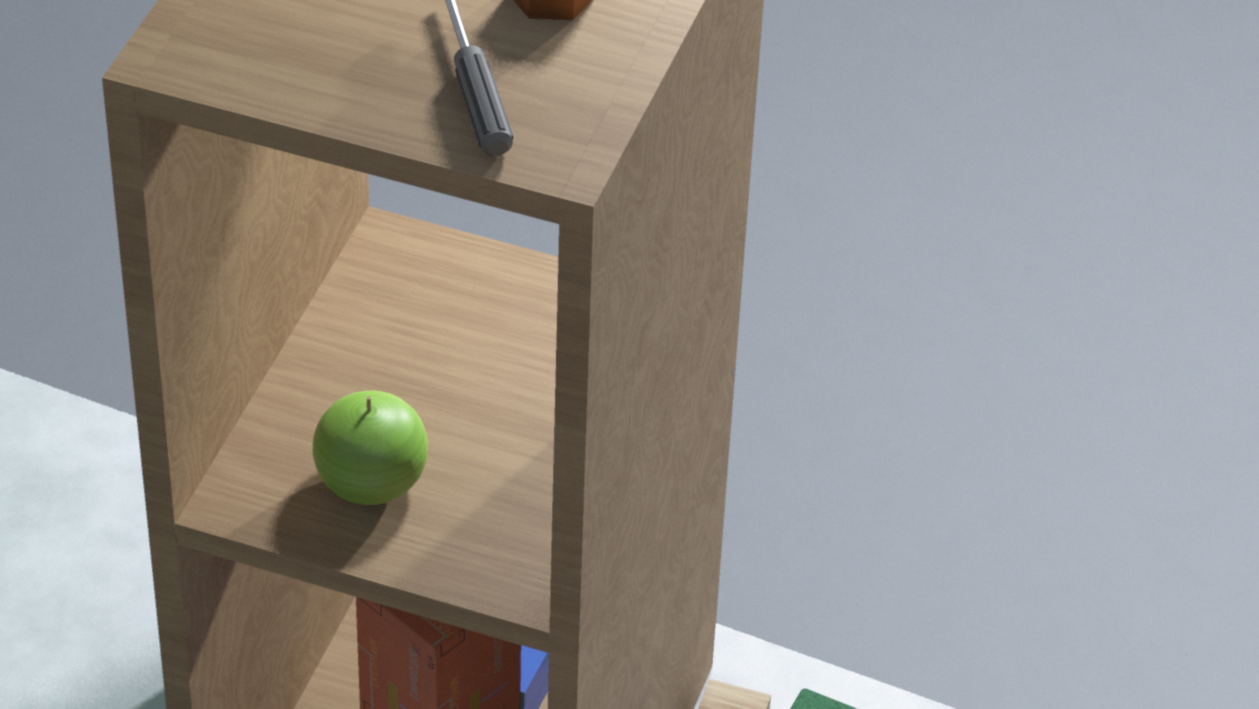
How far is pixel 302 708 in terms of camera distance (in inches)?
85.74

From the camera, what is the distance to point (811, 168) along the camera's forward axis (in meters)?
3.859

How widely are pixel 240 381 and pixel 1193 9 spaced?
2395 millimetres

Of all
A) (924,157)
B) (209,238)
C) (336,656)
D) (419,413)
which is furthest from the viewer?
(924,157)

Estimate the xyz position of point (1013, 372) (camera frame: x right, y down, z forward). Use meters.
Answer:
(0.413, 0.019, 3.637)

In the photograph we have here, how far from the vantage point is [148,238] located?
1.713 m

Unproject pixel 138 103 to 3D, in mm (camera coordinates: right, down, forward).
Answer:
(-239, -122, 1649)

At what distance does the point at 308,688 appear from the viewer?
2.190 meters

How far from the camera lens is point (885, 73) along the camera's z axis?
3982 millimetres

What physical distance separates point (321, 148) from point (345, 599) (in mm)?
655

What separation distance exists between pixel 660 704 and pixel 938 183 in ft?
6.022

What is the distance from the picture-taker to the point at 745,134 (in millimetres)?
1884

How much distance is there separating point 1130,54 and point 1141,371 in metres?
0.533

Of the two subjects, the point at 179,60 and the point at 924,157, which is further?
the point at 924,157

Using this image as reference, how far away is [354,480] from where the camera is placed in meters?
1.843

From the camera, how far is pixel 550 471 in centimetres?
190.1

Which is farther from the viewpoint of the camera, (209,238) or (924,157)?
(924,157)

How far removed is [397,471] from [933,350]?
1868 millimetres

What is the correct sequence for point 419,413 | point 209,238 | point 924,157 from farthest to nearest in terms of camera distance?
point 924,157 > point 419,413 > point 209,238

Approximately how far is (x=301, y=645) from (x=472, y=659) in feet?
0.707

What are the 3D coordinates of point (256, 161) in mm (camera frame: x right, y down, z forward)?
(-202, -105, 1838)

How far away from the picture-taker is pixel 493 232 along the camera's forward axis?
12.355 ft
